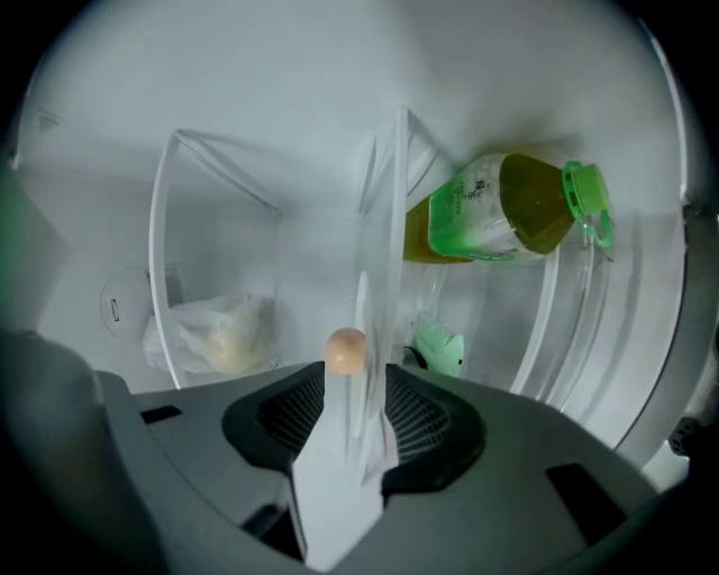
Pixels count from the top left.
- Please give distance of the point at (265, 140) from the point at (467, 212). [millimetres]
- Approximately 202 mm.
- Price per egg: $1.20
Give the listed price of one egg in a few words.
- $1.20 per egg
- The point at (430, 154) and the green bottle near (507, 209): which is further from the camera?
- The point at (430, 154).
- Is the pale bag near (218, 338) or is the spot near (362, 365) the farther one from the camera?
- The pale bag.
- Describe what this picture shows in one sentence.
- A gripper holds an egg inside a white refrigerator compartment with clear dividers, a large bottle with a green cap and a pale plastic bag.
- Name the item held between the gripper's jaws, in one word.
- Egg
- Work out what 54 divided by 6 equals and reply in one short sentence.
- 54 divided by 6 equals 9.
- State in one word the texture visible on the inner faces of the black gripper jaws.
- Ridged
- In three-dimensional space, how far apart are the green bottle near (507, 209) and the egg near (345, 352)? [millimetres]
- Approximately 158 mm.
